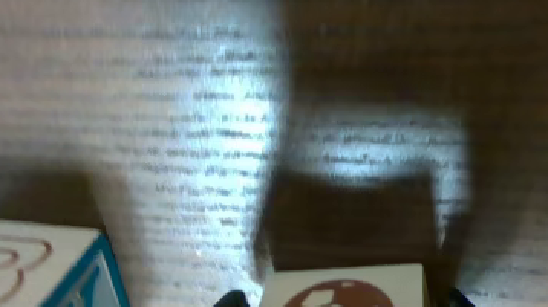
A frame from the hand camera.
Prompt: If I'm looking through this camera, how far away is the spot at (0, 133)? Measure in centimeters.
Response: I'd estimate 10.0 cm.

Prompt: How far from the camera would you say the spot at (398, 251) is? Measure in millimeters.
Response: Close to 92 mm.

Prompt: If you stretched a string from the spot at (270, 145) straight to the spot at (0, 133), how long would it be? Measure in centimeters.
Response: Around 5.2 cm.

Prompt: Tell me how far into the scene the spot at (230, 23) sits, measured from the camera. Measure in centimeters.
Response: About 7.8 cm from the camera.

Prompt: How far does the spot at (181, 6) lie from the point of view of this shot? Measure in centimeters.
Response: The camera is 7.8 cm from the spot at (181, 6).

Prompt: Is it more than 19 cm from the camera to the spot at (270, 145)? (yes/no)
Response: No.

